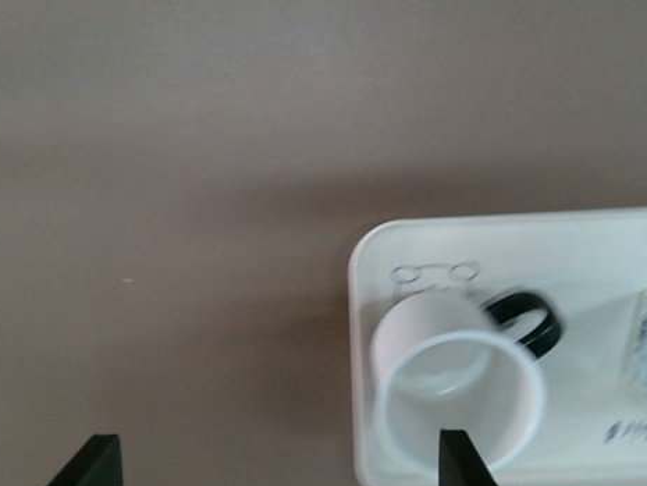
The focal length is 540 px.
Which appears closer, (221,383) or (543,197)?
(543,197)

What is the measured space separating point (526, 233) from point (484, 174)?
0.051 m

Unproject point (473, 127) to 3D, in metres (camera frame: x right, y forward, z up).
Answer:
(0.099, 0.357, 0.077)

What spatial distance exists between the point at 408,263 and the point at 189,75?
0.193 meters

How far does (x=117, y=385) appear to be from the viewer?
39.9cm

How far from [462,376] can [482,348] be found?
2.6 cm

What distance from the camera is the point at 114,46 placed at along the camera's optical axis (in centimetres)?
34.4

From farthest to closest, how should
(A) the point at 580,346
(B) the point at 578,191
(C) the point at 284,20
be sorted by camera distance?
1. (A) the point at 580,346
2. (B) the point at 578,191
3. (C) the point at 284,20

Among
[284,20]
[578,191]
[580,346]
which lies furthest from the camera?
[580,346]

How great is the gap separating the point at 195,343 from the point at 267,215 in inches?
4.30

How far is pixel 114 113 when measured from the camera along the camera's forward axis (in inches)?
13.93

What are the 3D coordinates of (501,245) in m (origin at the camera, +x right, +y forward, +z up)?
(0.123, 0.374, -0.002)

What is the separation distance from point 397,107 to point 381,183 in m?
0.050

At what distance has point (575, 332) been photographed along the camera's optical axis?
1.282 feet

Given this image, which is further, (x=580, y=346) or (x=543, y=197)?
(x=580, y=346)

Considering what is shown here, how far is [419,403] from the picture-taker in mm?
396

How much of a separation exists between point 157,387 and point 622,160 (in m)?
0.365

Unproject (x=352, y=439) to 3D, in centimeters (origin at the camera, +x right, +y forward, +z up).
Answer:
(2.2, 41.0, -14.9)

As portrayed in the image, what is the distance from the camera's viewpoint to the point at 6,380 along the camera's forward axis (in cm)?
39.8

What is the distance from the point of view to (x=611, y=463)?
41.5 centimetres

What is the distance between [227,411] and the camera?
0.404 m

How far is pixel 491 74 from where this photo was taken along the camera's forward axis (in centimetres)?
34.9

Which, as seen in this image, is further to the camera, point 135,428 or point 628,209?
point 135,428
